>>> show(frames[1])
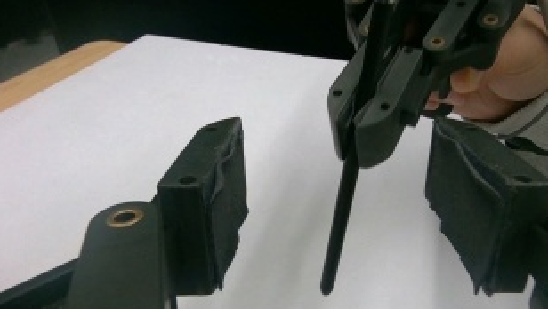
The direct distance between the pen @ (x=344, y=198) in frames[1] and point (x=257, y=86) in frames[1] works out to 35.3 centimetres.
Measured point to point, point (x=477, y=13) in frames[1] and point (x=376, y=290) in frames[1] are 17.0 centimetres apart.
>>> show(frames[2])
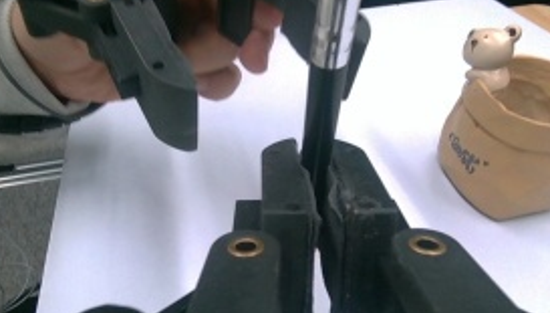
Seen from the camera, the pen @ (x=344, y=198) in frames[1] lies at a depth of 13.9 centimetres.
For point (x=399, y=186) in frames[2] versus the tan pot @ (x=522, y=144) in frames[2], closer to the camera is the tan pot @ (x=522, y=144) in frames[2].
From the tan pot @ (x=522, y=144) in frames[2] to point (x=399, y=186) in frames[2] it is 8.4 centimetres.
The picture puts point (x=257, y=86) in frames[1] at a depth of 47.5 centimetres.
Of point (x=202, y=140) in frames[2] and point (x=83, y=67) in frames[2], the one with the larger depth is point (x=202, y=140) in frames[2].
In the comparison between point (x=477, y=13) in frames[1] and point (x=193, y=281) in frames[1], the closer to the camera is point (x=193, y=281) in frames[1].
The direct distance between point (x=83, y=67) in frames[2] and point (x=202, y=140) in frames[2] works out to 12.8 centimetres.
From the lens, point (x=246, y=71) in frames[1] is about 50.6 centimetres away.
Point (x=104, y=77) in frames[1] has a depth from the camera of 49.8 centimetres.
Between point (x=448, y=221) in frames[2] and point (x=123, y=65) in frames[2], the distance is 22.6 centimetres.
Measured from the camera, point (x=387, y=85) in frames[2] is 39.7 centimetres away.
